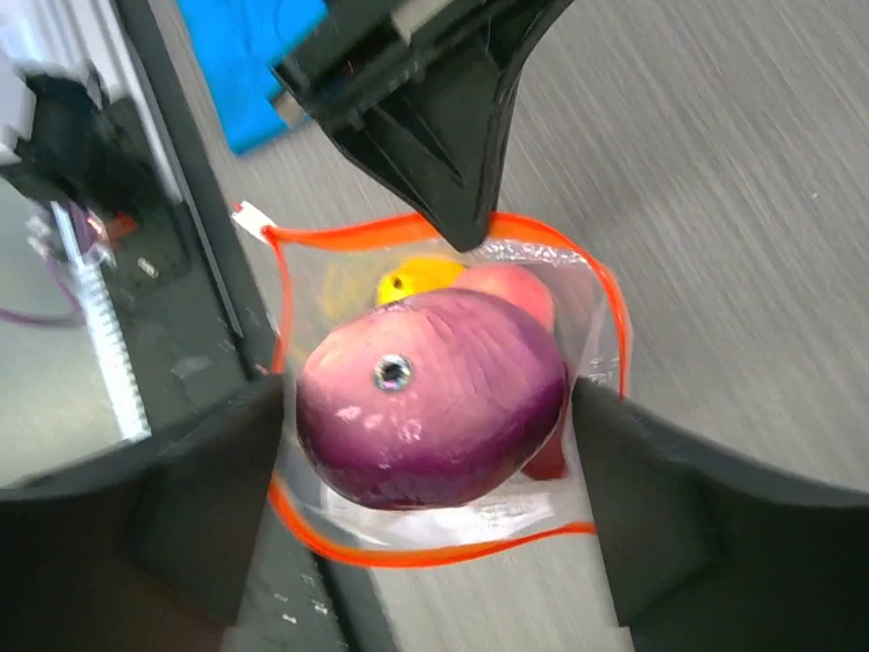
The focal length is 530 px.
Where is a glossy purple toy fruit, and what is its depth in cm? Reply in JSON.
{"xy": [435, 400], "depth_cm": 12.5}
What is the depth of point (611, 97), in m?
0.436
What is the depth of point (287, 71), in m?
0.153
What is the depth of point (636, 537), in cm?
10.2
